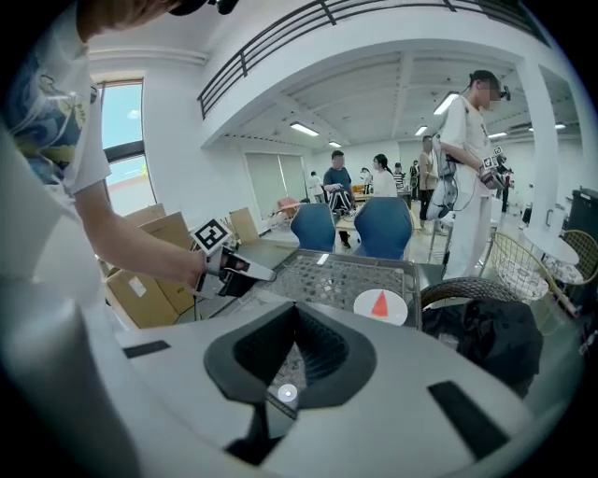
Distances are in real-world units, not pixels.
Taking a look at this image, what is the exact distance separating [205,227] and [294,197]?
566.1cm

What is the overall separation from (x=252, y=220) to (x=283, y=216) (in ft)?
4.14

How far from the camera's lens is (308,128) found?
294.6 cm

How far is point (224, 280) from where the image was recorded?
27.4cm

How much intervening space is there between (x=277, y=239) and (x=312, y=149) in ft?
16.62

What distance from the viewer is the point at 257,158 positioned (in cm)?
396.5

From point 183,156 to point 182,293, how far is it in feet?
9.13

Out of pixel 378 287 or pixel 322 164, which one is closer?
pixel 378 287

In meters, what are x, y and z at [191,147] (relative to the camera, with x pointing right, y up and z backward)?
(-2.362, 1.950, -2.356)

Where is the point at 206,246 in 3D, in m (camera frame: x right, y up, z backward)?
(-0.178, -0.020, -0.243)

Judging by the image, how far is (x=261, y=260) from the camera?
8.091 ft

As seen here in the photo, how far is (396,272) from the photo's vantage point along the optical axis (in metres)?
0.50

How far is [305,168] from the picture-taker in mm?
5857

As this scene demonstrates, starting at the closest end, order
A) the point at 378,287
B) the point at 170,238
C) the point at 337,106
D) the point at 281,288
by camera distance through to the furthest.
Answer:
the point at 378,287 < the point at 281,288 < the point at 170,238 < the point at 337,106

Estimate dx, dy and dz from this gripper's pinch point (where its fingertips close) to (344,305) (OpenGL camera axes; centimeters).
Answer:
(15.8, -17.7, -32.1)

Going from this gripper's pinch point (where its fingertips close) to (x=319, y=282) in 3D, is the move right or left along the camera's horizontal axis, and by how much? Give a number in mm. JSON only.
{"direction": "right", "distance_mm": 92}

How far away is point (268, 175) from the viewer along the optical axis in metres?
4.43

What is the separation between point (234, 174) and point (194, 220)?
159.1cm

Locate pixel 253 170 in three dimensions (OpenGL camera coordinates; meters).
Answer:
(-1.349, 1.993, -3.922)

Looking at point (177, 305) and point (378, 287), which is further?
point (177, 305)

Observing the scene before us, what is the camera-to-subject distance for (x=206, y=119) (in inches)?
83.25

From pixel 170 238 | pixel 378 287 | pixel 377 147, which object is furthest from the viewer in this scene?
pixel 377 147

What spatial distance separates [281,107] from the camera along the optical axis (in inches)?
89.58

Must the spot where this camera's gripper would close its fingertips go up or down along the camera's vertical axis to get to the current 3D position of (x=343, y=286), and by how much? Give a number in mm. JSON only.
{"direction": "down", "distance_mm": 140}

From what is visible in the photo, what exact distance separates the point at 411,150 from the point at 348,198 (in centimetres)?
527.6

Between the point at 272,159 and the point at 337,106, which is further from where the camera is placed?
the point at 272,159

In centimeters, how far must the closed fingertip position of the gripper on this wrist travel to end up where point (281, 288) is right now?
50.2
